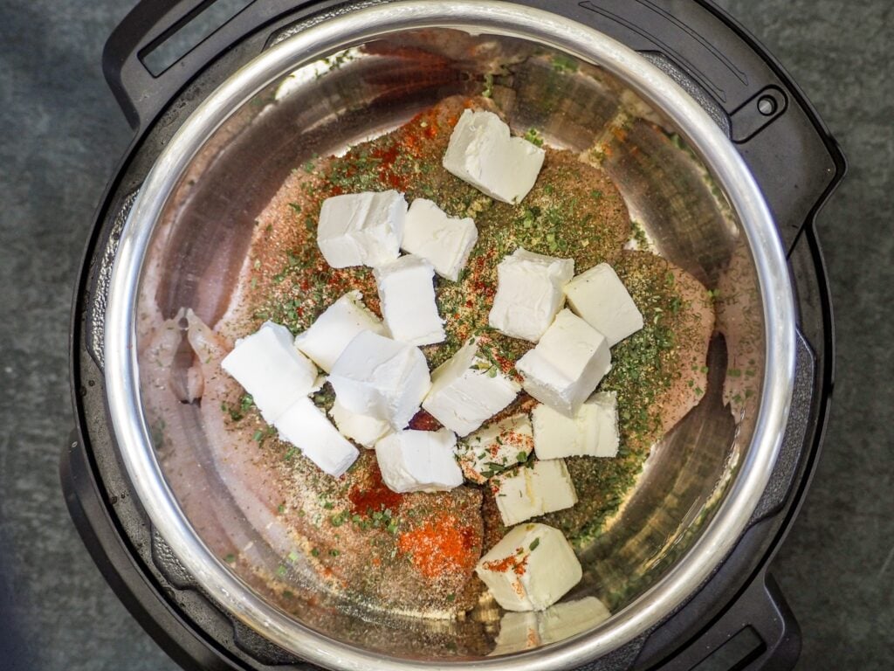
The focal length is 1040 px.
- narrower than 30 cm, the metal pot interior? Yes or no?
- yes
